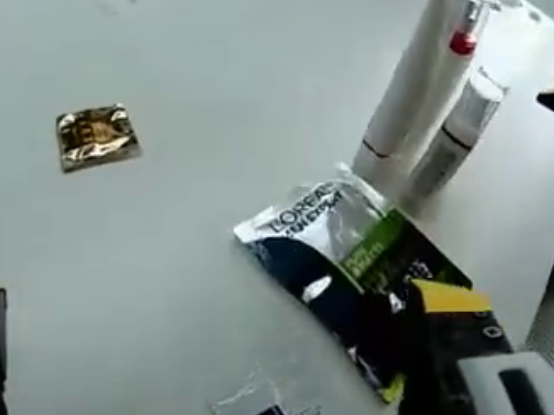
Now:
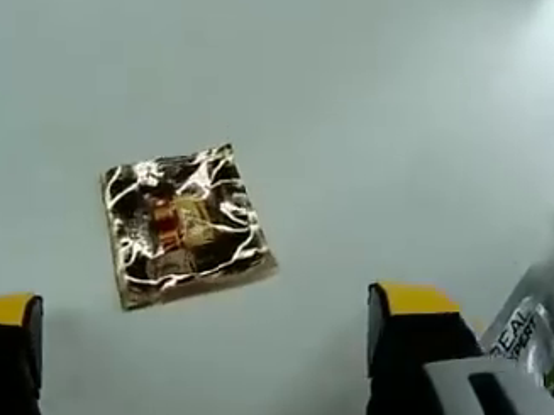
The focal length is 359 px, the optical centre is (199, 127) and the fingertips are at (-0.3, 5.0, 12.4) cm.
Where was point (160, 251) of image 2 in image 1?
[82, 147]
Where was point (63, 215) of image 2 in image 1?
[23, 153]
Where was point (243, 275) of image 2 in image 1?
[121, 151]
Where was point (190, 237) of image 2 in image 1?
[98, 140]
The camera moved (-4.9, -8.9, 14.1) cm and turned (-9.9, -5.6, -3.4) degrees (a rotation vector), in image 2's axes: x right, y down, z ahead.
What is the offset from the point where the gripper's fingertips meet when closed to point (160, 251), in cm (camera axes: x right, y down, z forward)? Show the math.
Match in image 1: (82, 147)
Lens distortion: small
Corrected for the turn = (82, 147) rotated by (9.9, 5.6, 3.4) degrees = (120, 79)
Parallax in y = 79 - 251 = -172 px
Pixels from centre = 79 - 127 = -48 px
Depth = (focal length * move down - pixels from centre * move ahead) / parallax = (359 * (-8.9) - (-48) * 14.1) / (-172) = (-3195.1 - (-676.8)) / (-172) = -2518.3 / (-172) = 14.6 cm
Right of the camera ≈ -1.7 cm
Down from the camera ≈ 5.3 cm
Offset = (right, down, depth) - fingertips = (-1.7, 5.3, 14.6) - (-0.3, 5.0, 12.4) = (-1.4, 0.3, 2.2) cm
Between the fingers? no
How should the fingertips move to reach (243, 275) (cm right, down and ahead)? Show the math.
Match in image 1: (121, 151)
Lens distortion: small
Corrected for the turn = (121, 151) rotated by (9.9, 5.6, 3.4) degrees = (157, 85)
Parallax in y = 85 - 275 = -190 px
Pixels from centre = 85 - 127 = -42 px
Depth = (focal length * move down - pixels from centre * move ahead) / parallax = (359 * (-8.9) - (-42) * 14.1) / (-190) = (-3195.1 - (-592.2)) / (-190) = -2602.9 / (-190) = 13.7 cm
Right of the camera ≈ 1.8 cm
Down from the camera ≈ 6.0 cm
Offset = (right, down, depth) - fingertips = (1.8, 6.0, 13.7) - (-0.3, 5.0, 12.4) = (2.1, 1.0, 1.3) cm
Between the fingers? maybe
